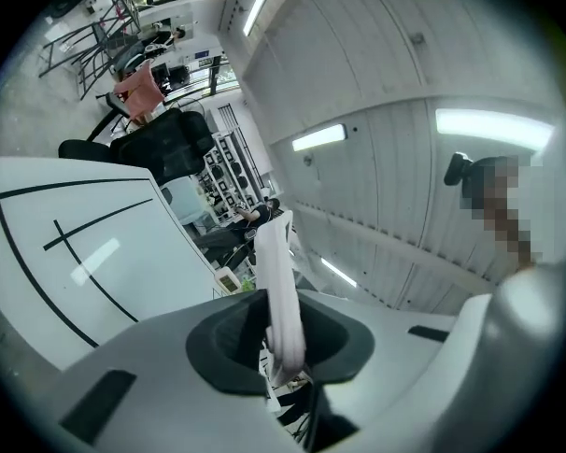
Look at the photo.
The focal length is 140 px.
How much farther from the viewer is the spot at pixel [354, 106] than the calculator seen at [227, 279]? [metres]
0.59 metres
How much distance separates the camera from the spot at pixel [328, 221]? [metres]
3.13 metres
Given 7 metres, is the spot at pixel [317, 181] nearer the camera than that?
yes
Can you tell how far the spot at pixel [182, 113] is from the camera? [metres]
0.66 metres
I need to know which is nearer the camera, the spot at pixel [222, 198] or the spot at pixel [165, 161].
the spot at pixel [165, 161]
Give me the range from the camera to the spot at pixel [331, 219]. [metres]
2.99 metres
